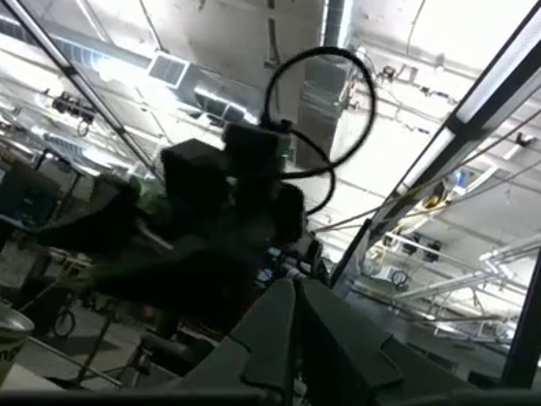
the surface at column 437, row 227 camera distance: 14.8 feet.
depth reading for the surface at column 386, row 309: 15.7 feet.
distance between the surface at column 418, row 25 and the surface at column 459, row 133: 2.4 feet.
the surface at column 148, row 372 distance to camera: 4.0 feet.
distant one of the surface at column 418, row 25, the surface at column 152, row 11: The surface at column 152, row 11.
